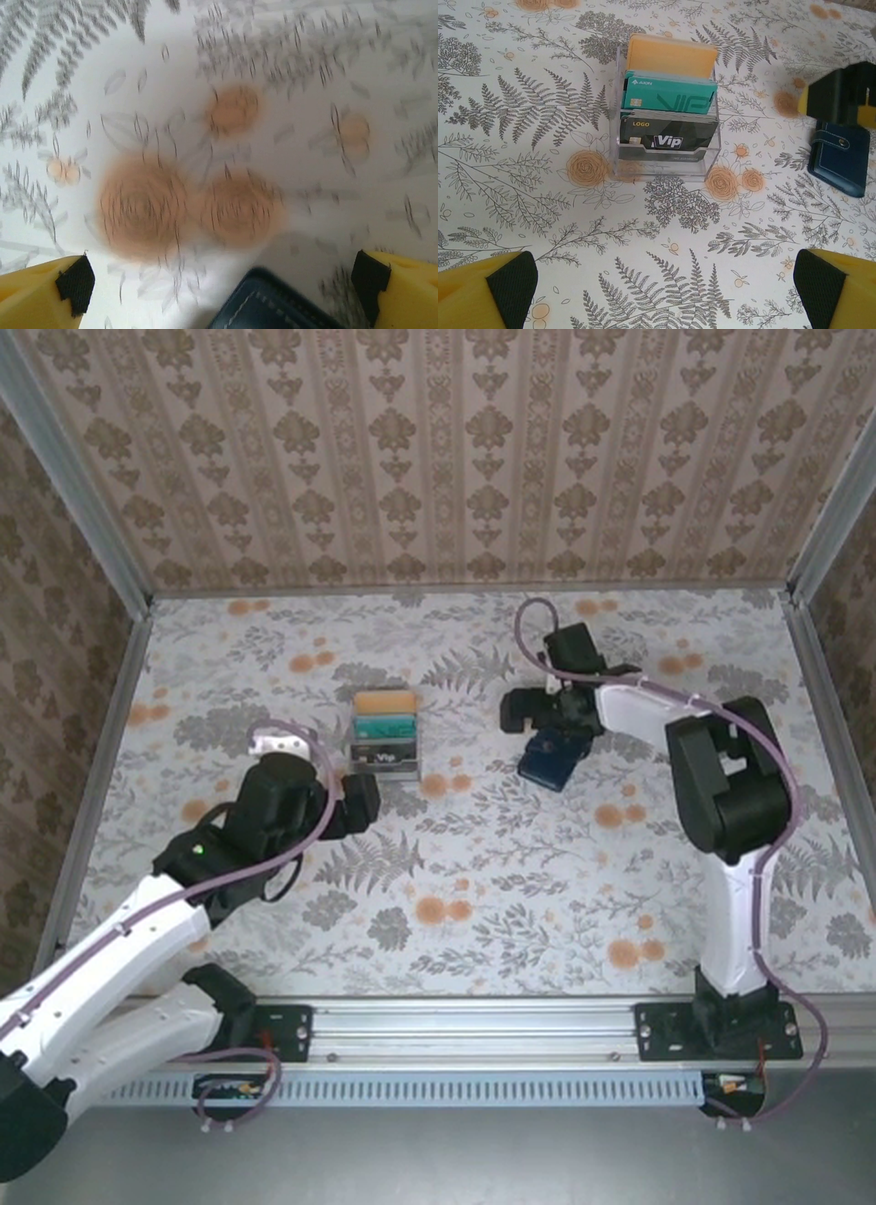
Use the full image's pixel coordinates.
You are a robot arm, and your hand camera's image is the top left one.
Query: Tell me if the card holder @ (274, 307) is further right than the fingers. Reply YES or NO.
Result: YES
